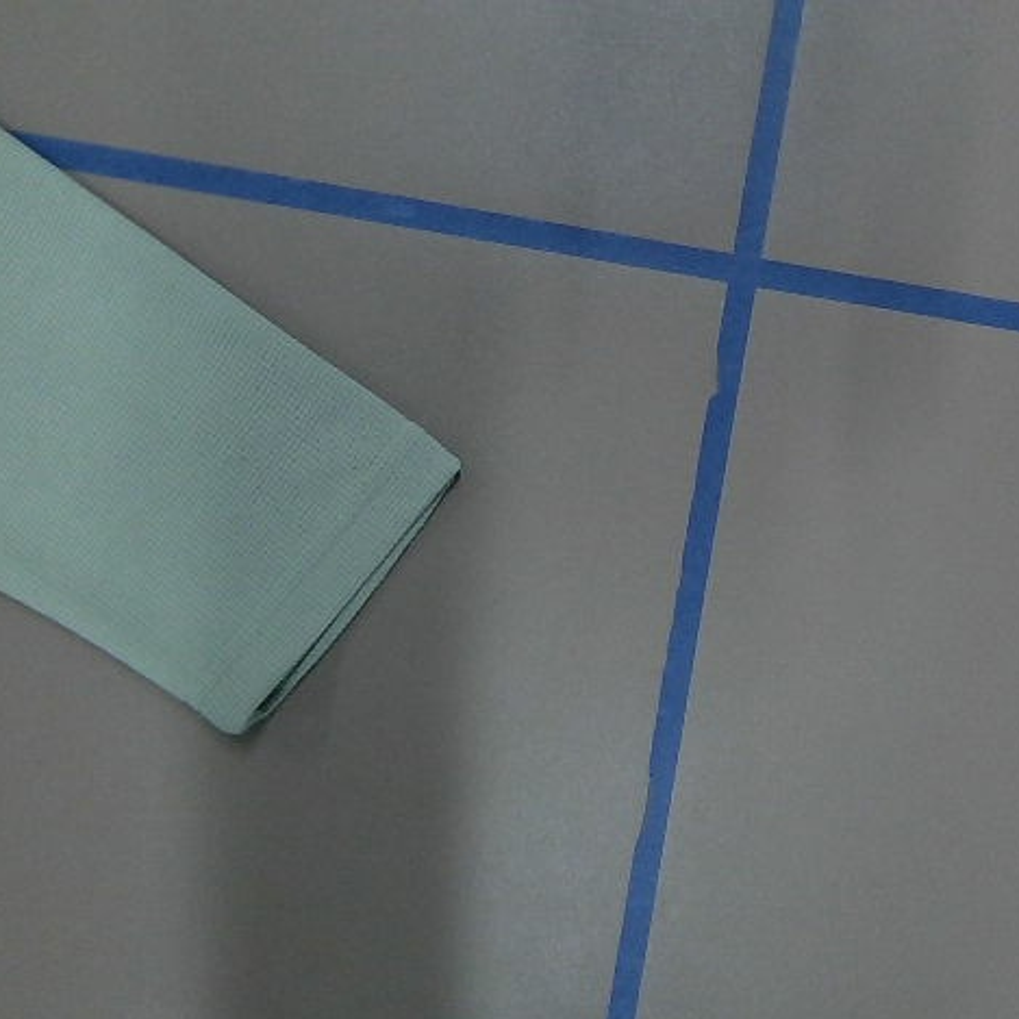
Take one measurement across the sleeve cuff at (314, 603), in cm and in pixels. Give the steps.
Real size ≈ 12.4 cm
Opposite edges: (214, 725), (442, 449)
Size in pixels = √((442 - 214)² + (725 - 449)²) = 358 px
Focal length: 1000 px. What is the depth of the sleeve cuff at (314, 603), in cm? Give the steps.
Depth = focal length × real size / size in pixels = 1000 × 12.4 / 358 = 34.6 cm
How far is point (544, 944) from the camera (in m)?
0.362
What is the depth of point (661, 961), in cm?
36.4
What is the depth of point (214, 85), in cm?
33.8
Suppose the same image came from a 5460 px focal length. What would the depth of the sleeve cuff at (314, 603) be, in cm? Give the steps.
Depth = focal length × real size / size in pixels = 5460 × 12.4 / 358 = 189.1 cm
